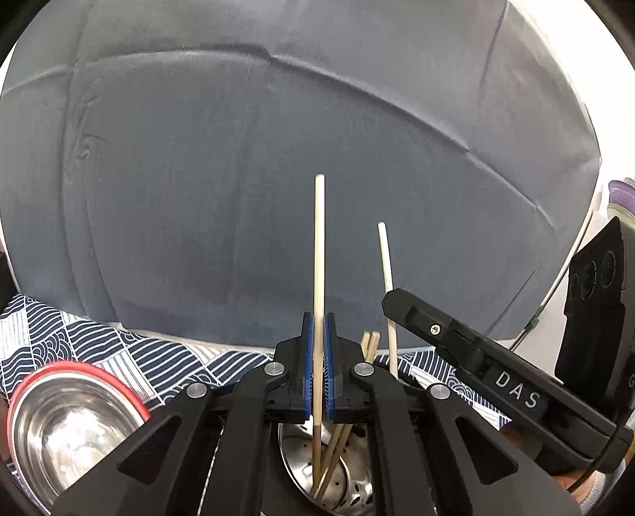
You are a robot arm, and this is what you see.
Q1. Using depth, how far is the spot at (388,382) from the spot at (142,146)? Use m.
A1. About 0.225 meters

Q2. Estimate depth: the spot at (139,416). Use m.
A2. About 0.131 meters

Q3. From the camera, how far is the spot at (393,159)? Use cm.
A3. About 20.2 centimeters

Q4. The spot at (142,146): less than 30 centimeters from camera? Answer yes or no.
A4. Yes

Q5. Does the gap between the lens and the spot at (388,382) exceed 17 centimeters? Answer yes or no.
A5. No

